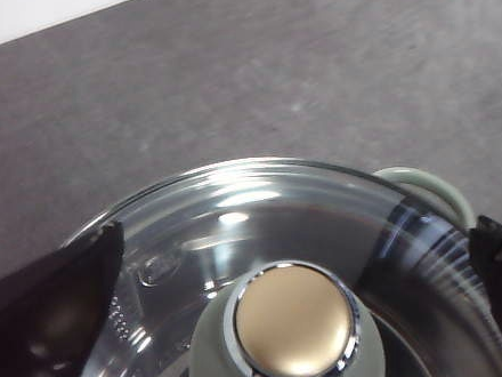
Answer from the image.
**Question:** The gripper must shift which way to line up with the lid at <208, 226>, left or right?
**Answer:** left

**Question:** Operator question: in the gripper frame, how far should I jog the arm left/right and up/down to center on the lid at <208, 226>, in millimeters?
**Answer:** 50 millimeters to the left, 76 millimeters down

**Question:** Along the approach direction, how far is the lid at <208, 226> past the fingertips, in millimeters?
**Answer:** ~131 millimeters

